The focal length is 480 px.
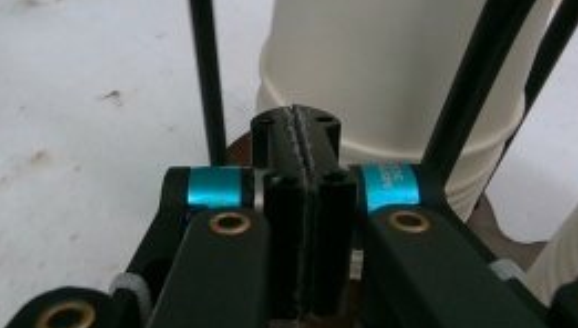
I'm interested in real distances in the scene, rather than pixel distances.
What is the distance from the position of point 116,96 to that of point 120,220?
80mm

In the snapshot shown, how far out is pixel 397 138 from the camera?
11.6cm

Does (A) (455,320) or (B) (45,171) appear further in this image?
(B) (45,171)

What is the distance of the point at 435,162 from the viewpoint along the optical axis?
0.094m

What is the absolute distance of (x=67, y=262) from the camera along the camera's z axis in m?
0.166

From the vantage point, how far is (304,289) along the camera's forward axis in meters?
0.085

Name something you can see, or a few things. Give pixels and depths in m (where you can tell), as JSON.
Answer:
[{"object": "thin upright wire", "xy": [200, 34]}, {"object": "smooth cup wall", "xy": [386, 12], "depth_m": 0.107}]

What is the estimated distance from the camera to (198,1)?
0.400 feet

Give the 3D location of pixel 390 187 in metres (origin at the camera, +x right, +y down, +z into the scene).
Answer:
(0.016, 0.004, 0.080)

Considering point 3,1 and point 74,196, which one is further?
point 3,1

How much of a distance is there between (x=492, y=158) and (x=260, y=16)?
20.0 cm

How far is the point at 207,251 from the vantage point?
0.201ft

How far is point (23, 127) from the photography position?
0.703 ft

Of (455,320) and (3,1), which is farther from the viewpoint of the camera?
(3,1)

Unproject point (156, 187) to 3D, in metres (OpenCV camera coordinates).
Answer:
(-0.055, 0.010, 0.194)

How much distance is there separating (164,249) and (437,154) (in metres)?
0.053

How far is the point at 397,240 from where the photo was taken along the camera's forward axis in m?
0.066

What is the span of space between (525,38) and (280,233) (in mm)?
74
